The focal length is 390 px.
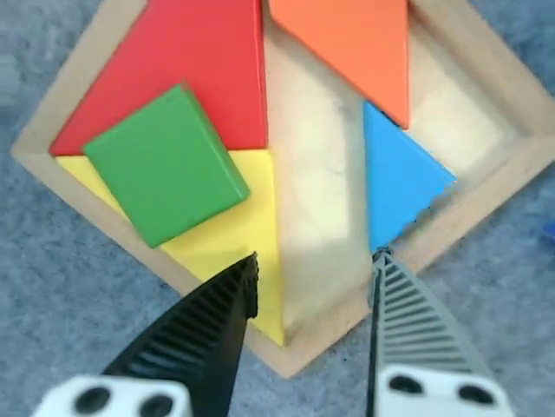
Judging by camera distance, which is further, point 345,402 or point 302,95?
point 345,402

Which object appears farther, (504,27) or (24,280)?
(24,280)

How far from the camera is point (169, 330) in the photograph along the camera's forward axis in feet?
0.301

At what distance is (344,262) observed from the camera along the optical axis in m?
0.129

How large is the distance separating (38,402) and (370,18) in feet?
0.620

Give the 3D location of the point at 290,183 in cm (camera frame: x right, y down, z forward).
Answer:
(0.4, -0.8, 12.3)

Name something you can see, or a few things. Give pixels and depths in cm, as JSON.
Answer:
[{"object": "orange parallelogram", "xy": [355, 44], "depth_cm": 10.2}, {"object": "tray", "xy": [486, 204], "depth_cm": 11.3}, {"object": "light blue triangle", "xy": [395, 174], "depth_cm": 11.1}, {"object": "red triangle", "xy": [183, 61], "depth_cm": 10.7}, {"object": "yellow triangle", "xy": [247, 235], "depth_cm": 12.1}, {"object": "green square", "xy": [166, 166], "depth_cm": 10.9}]

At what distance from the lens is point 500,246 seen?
0.409 feet

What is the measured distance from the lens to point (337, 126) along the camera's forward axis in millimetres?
116

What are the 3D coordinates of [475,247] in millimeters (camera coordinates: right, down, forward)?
(63, 12, 125)

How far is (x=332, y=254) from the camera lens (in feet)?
0.424

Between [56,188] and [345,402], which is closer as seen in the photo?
[56,188]

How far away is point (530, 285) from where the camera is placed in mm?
127

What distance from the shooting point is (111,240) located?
137 millimetres

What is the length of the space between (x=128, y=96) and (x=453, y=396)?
0.351 feet

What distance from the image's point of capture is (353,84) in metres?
0.106

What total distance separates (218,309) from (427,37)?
9.1cm

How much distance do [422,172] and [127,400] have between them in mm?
90
